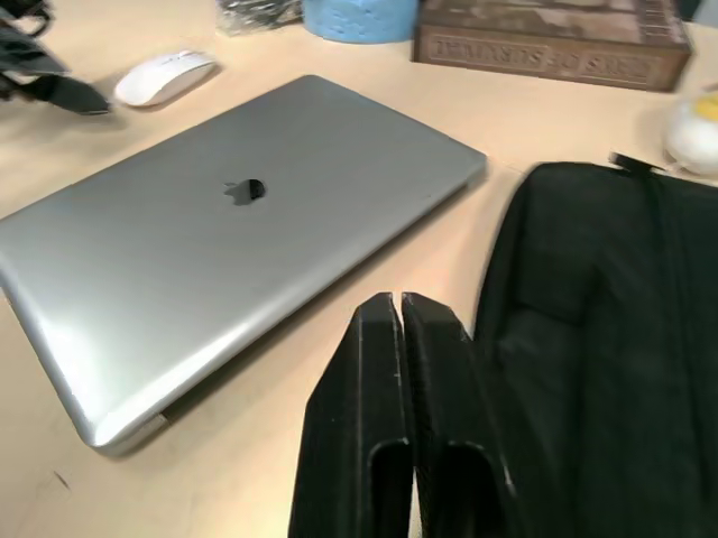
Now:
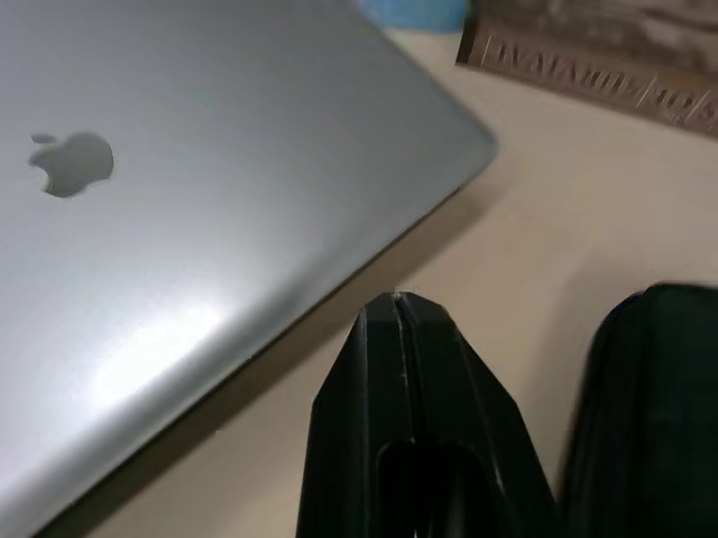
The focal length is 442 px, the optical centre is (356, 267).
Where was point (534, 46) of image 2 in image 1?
[463, 39]
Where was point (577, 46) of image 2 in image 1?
[492, 35]
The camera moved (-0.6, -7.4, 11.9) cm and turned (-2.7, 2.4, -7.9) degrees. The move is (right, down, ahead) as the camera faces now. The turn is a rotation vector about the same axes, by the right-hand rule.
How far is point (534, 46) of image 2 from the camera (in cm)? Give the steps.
Match in image 1: (463, 39)
Lens distortion: small
Corrected for the turn = (463, 39) rotated by (2.7, -2.4, 7.9) degrees = (478, 31)
Parallax in x = 478 - 534 = -56 px
Pixels from centre = 478 - 356 = 122 px
Depth = (focal length * move right - pixels from centre * move ahead) / parallax = (442 * (-0.6) - 122 * 11.9) / (-56) = (-265.2 - 1451.8) / (-56) = -1717 / (-56) = 30.7 cm
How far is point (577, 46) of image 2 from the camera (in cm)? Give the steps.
Match in image 1: (492, 35)
Lens distortion: small
Corrected for the turn = (492, 35) rotated by (2.7, -2.4, 7.9) degrees = (507, 31)
Parallax in x = 507 - 577 = -70 px
Pixels from centre = 507 - 356 = 151 px
Depth = (focal length * move right - pixels from centre * move ahead) / parallax = (442 * (-0.6) - 151 * 11.9) / (-70) = (-265.2 - 1796.9) / (-70) = -2062.1 / (-70) = 29.5 cm
